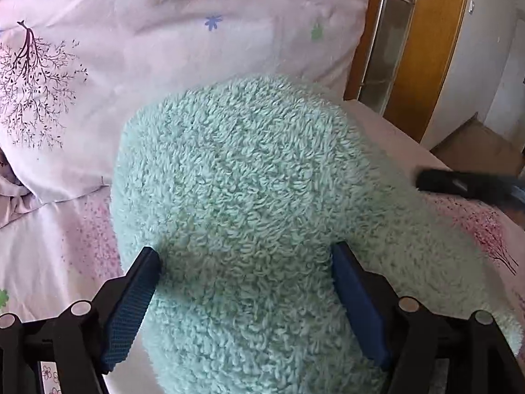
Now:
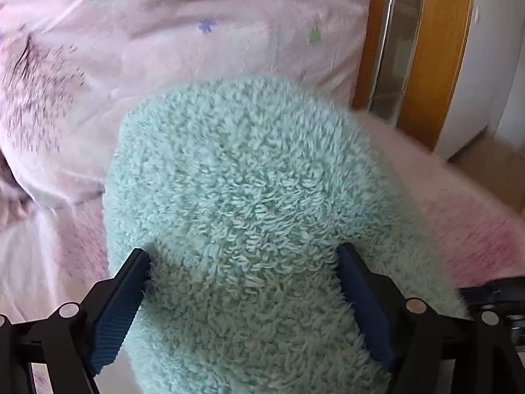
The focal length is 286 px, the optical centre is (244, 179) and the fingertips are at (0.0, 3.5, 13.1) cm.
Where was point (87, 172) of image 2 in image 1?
[90, 167]
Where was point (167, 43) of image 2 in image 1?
[172, 39]
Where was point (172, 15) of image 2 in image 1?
[178, 12]
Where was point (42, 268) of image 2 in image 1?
[49, 265]
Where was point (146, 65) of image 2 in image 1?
[150, 61]
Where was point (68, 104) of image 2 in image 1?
[70, 100]
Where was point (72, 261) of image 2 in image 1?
[80, 258]
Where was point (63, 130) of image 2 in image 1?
[65, 125]
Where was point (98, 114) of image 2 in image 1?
[102, 110]
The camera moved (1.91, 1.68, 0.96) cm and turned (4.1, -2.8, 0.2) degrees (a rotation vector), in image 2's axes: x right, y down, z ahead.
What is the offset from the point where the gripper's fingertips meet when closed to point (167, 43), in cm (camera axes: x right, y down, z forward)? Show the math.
Same point in image 1: (172, 39)
Lens distortion: large, but it mostly cancels out here
With the camera's turn undone = (172, 39) rotated by (-4.1, 2.8, -0.2) degrees = (188, 65)
Shift in y = 65 - 43 = 22 px
Pixels from centre = 65 - 179 = -114 px
Depth = (focal length · move down - pixels from centre · move ahead) / shift = (286 · 1.68 - (-114) · 0.96) / 22 = (480.48 - (-109.44)) / 22 = 589.92 / 22 = 26.8 cm
Right of the camera ≈ -8.0 cm
Down from the camera ≈ -14.3 cm
From the fingertips = (right, down, depth) - fingertips = (-8.0, -14.3, 26.8) - (0.0, 3.5, 13.1) = (-8.0, -17.8, 13.7) cm
Would the fingertips close on that exact spot? no
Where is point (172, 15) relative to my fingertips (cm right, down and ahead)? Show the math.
Same point in image 1: (178, 12)
Lens distortion: large, but it mostly cancels out here
With the camera's turn undone = (178, 12) rotated by (-4.1, 2.8, -0.2) degrees = (194, 40)
Shift in y = 40 - 15 = 25 px
Pixels from centre = 40 - 179 = -139 px
Depth = (focal length · move down - pixels from centre · move ahead) / shift = (286 · 1.68 - (-139) · 0.96) / 25 = (480.48 - (-133.44)) / 25 = 613.92 / 25 = 24.6 cm
Right of the camera ≈ -7.2 cm
Down from the camera ≈ -16.5 cm
From the fingertips = (right, down, depth) - fingertips = (-7.2, -16.5, 24.6) - (0.0, 3.5, 13.1) = (-7.2, -20.0, 11.5) cm
Would the fingertips close on that exact spot? no
